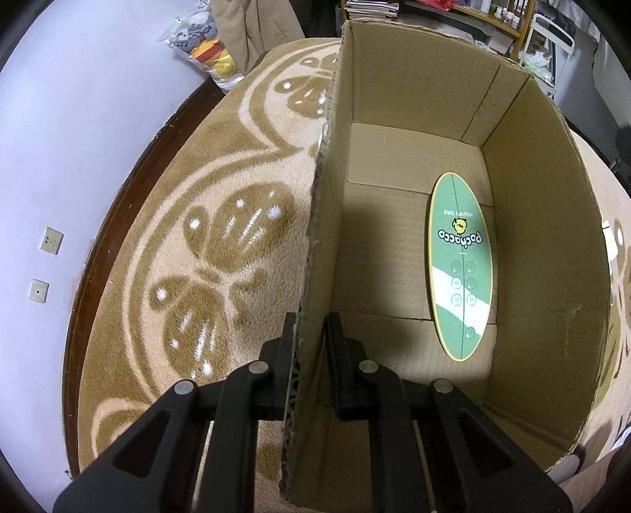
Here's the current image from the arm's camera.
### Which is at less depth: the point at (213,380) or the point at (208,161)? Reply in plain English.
Of the point at (213,380) and the point at (208,161), the shallower in depth is the point at (213,380).

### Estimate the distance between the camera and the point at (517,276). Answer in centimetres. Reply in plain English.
The point at (517,276) lies at roughly 12.7 centimetres from the camera.

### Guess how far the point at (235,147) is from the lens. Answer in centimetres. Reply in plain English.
Looking through the camera, the point at (235,147) is about 23.6 centimetres away.

